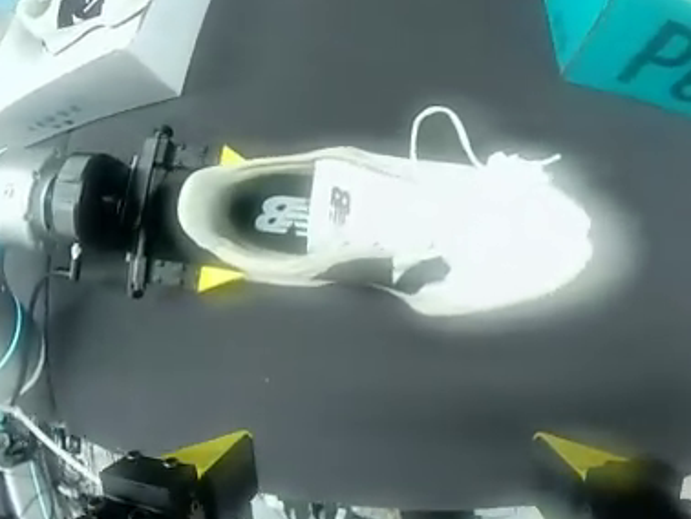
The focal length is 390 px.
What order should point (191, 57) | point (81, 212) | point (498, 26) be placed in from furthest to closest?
point (191, 57), point (498, 26), point (81, 212)

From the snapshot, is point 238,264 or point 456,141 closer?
point 238,264

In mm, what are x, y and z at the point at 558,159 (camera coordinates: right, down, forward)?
(182, -92, 293)

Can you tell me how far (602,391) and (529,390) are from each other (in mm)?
73

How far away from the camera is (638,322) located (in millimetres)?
267

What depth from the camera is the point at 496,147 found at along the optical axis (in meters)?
0.305

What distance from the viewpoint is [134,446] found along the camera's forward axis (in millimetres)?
338

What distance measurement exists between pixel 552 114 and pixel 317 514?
3.466 ft

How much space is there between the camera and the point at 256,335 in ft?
1.058

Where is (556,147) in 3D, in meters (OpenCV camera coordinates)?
(0.182, -0.105, 0.296)

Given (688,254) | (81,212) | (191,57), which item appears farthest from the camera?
(191,57)

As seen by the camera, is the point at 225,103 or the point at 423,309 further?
the point at 225,103

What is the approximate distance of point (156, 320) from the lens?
34.2cm

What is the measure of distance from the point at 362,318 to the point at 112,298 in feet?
0.875

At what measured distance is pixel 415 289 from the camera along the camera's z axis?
265 mm

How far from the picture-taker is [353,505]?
0.967ft

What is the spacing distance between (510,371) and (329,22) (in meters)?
0.375

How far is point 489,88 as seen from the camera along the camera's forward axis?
0.311 m

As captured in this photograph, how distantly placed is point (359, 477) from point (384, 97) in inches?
13.23

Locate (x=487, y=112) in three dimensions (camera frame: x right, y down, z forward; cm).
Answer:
(12.1, -13.4, 30.9)

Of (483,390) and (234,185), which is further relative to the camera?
(483,390)

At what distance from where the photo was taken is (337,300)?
1.028 feet

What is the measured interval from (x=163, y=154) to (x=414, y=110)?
216 millimetres
